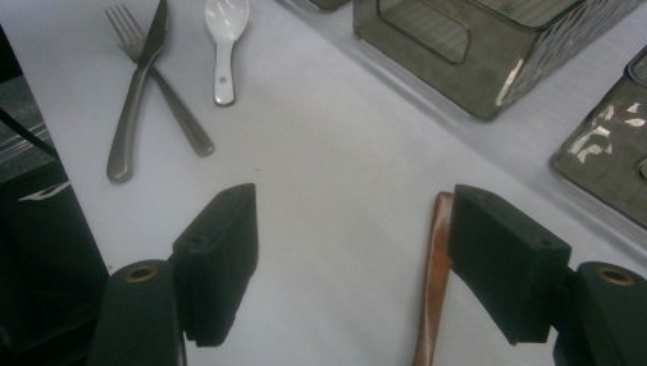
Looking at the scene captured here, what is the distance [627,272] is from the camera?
0.210 feet

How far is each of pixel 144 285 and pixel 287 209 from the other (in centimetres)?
15.5

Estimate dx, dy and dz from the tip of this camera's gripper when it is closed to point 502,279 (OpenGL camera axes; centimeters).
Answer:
(3.3, -1.6, 3.6)

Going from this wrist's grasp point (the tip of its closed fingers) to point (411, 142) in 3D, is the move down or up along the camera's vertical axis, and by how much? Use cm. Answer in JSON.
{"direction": "up", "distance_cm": 3.6}

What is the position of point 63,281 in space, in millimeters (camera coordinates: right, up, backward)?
(-205, -77, -260)

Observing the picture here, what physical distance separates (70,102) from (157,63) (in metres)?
0.079

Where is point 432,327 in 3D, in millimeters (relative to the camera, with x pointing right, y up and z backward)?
(56, -74, -169)

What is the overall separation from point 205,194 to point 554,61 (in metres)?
0.268

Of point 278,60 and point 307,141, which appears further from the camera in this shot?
point 278,60

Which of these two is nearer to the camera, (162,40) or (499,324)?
(499,324)

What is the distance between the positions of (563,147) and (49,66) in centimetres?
42.7

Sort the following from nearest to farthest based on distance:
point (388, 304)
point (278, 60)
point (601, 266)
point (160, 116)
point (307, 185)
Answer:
point (601, 266), point (388, 304), point (307, 185), point (160, 116), point (278, 60)

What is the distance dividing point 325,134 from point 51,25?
1.061 ft

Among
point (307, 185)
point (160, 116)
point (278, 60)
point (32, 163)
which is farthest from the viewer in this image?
point (32, 163)

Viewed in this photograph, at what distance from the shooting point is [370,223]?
208mm

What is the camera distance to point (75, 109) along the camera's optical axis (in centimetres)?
27.6

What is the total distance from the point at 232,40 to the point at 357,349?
266mm

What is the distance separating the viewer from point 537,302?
7.0 centimetres

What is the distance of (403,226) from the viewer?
205 mm

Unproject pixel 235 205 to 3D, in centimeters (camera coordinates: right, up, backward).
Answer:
(-2.3, -0.6, -8.6)

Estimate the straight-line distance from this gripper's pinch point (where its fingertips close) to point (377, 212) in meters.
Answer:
0.103

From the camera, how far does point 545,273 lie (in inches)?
2.67

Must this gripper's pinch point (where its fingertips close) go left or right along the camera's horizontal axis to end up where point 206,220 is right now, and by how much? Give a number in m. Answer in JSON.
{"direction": "left", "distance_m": 0.037}

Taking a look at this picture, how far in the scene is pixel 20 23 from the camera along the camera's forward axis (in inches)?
13.51

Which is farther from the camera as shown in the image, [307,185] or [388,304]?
[307,185]

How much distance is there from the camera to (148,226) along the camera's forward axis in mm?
216

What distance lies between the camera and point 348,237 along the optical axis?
0.204 meters
